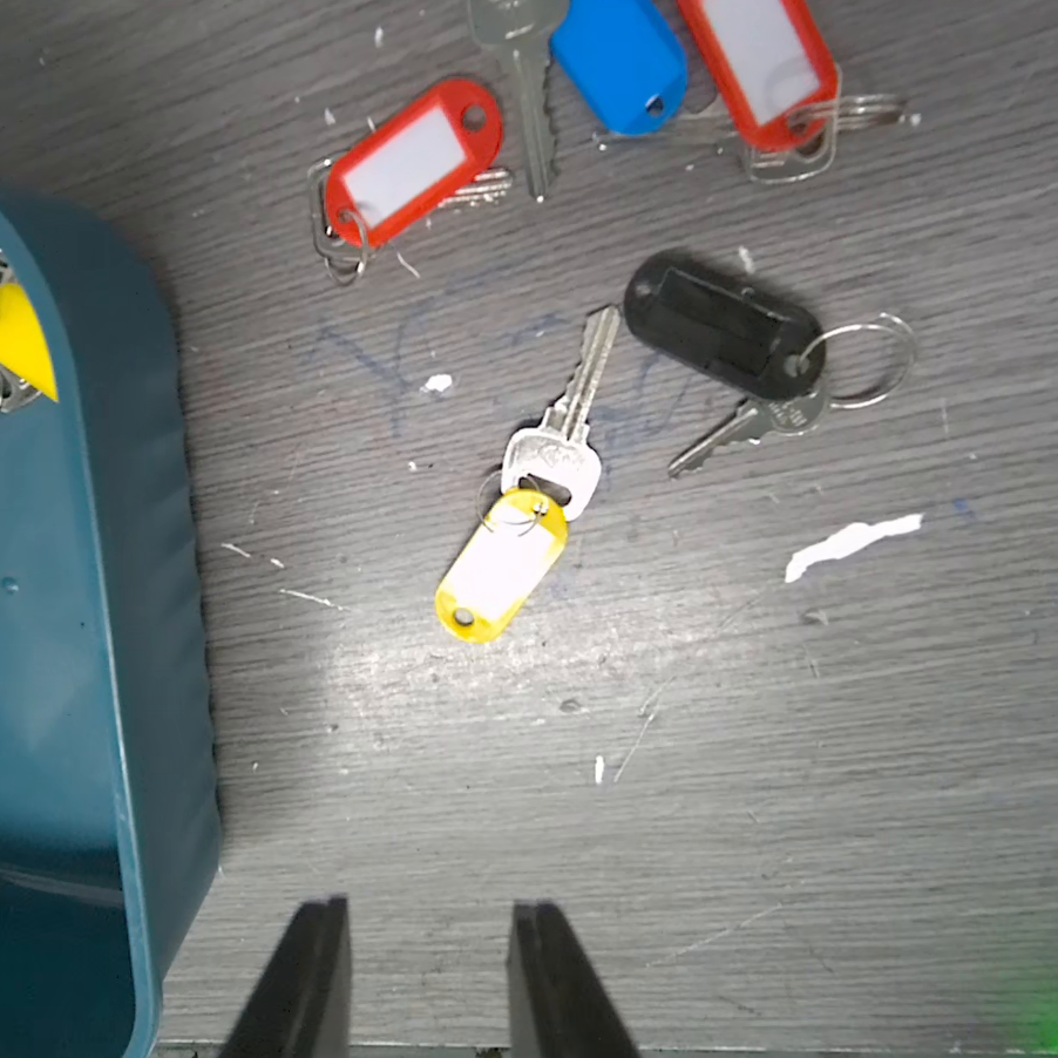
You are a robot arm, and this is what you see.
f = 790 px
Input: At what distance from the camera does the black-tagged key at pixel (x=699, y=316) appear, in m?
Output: 0.189 m.
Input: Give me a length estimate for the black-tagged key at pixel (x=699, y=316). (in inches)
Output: 1.9 in.
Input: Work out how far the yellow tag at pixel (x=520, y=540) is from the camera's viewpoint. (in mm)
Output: 214 mm.
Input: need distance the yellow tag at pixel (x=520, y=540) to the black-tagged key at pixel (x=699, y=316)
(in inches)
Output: 2.8 in.
